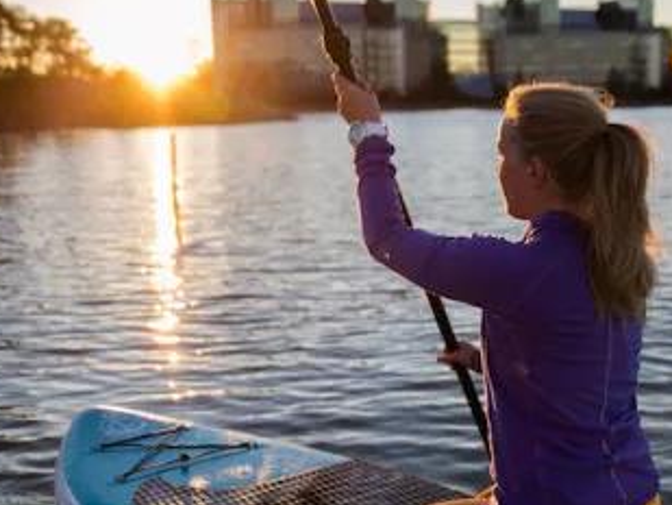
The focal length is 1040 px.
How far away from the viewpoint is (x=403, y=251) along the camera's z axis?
345 centimetres

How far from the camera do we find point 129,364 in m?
11.6

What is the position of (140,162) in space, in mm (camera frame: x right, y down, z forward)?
(-9945, -4588, 55426)

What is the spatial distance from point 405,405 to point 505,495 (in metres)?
6.05

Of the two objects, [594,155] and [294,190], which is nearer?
[594,155]

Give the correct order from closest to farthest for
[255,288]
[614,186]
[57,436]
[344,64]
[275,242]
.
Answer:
1. [614,186]
2. [344,64]
3. [57,436]
4. [255,288]
5. [275,242]

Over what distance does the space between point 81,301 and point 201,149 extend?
183ft

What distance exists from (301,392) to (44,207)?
21.4m

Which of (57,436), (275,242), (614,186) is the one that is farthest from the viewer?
(275,242)

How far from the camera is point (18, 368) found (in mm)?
11505

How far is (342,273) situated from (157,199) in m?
17.4

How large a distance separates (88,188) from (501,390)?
1384 inches

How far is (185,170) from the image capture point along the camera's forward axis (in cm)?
4813

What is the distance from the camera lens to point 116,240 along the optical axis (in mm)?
22975

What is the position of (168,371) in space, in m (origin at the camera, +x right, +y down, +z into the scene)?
(-1.77, 1.27, 11.32)

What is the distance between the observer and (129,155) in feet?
202

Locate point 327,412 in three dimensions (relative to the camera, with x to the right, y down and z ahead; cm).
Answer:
(-8, 146, 951)

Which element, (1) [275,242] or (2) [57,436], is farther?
(1) [275,242]

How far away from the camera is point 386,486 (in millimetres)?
5924

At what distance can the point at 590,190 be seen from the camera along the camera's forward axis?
10.6ft

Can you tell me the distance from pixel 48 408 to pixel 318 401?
2475 millimetres

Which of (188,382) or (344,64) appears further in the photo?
(188,382)

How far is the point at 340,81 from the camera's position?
414 cm
